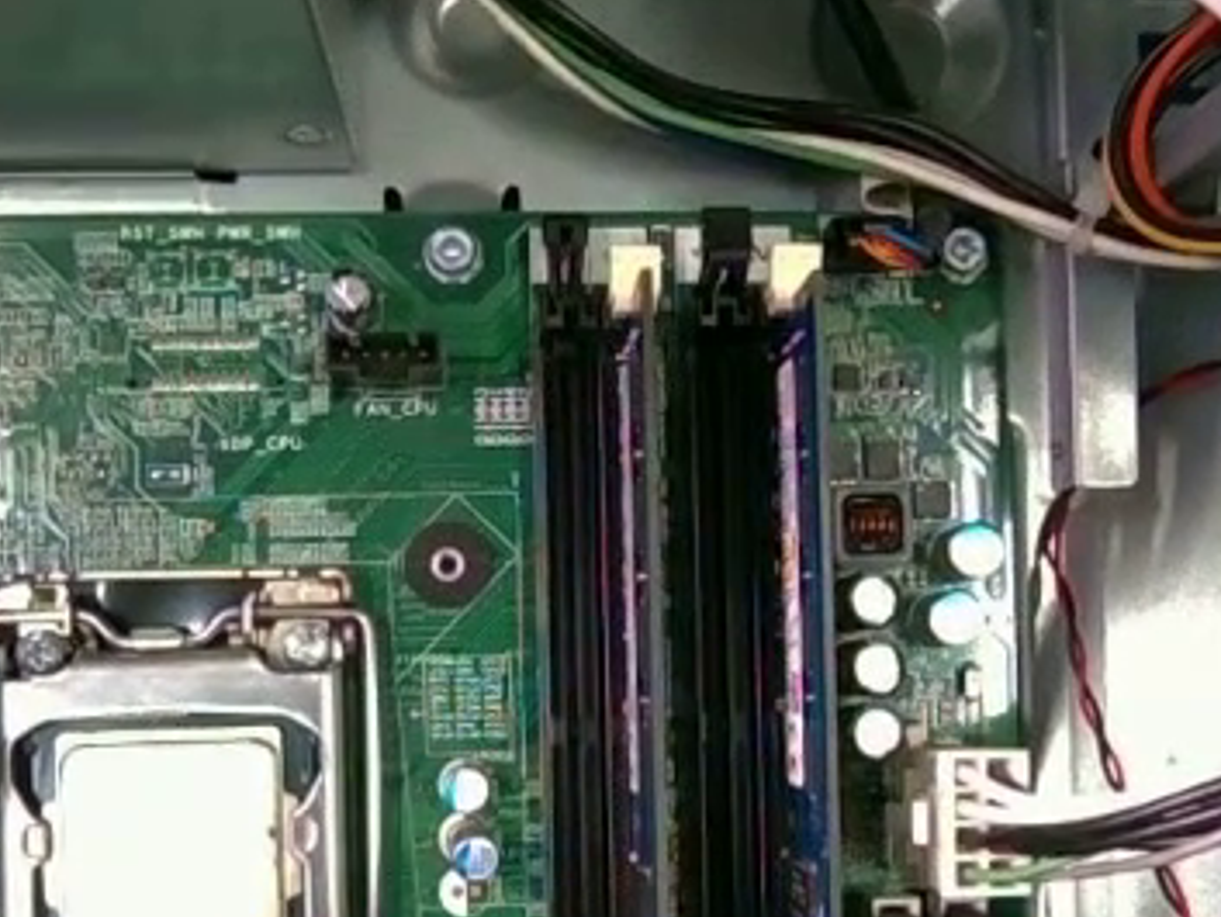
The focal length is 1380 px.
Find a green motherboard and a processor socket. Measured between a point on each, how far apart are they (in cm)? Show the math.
Green motherboard: at (171, 337), depth ≈ 19.0 cm
Processor socket: at (171, 849), depth ≈ 18.4 cm
Offset in the image plane ≈ 7.0 cm
Depth offset = 19.0 - 18.4 = 0.6 cm
Straight-line distance = √(offset in the image plane² + depth offset²) = √(7.0² + 0.6²) = 7.0 cm
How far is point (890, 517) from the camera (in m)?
0.189
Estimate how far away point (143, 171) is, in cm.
19.6
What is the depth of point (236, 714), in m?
0.185
